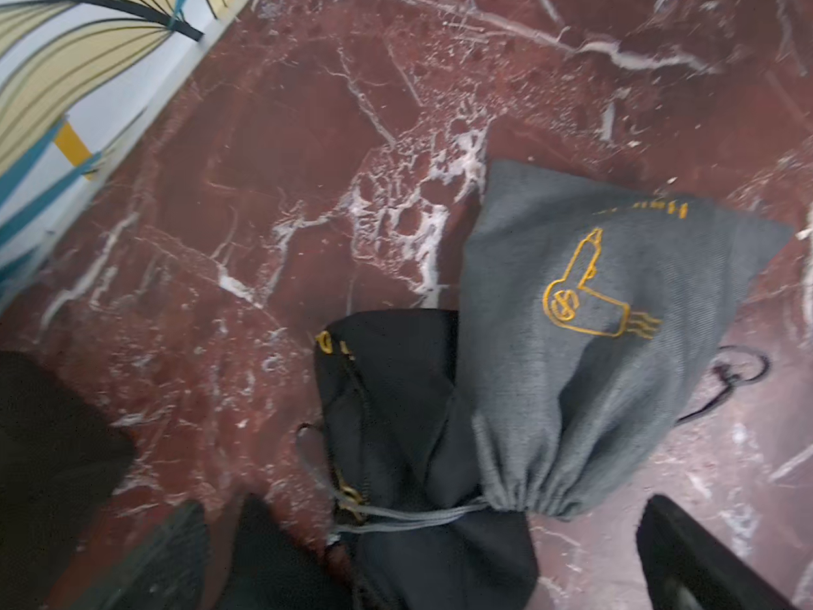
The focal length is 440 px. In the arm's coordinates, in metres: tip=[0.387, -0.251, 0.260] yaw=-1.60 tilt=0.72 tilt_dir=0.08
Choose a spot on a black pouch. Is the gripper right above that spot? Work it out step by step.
Black pouch: pixel (395, 420)
Where the gripper would land: (447, 443)
Offset right in the image ≈ -0.027 m
Offset up in the image ≈ 0.009 m
Image right, in the arm's axes = (cos(yaw), sin(yaw)) = (cos(-1.60), sin(-1.60)) = (-0.029, -1.000)
Image up, in the arm's axes = (-sin(yaw), cos(yaw)) = (1.000, -0.029)
Move = offset right · image right + offset up · image up = -0.027 · (-0.029, -1.000) + 0.009 · (1.000, -0.029) = (0.010, 0.027) m
New position = tip + move = (0.387, -0.251) + (0.010, 0.027) = (0.397, -0.224) m
Distance to move = √(0.010² + 0.027²) = 0.029 m
Lined up (within 0.02 m)? 0.029 ≥ 0.02, so no
